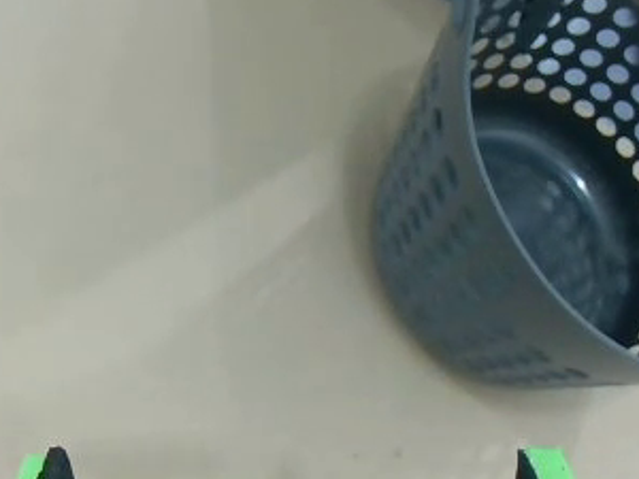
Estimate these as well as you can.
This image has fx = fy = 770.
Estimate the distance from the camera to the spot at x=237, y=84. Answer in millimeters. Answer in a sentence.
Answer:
The spot at x=237, y=84 is at a depth of 501 mm.
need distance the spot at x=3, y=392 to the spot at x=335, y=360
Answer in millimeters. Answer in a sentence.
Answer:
Measured point to point, the spot at x=3, y=392 and the spot at x=335, y=360 are 196 mm apart.
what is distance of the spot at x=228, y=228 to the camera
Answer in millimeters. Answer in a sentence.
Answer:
Relative to the camera, the spot at x=228, y=228 sits at a depth of 468 mm.
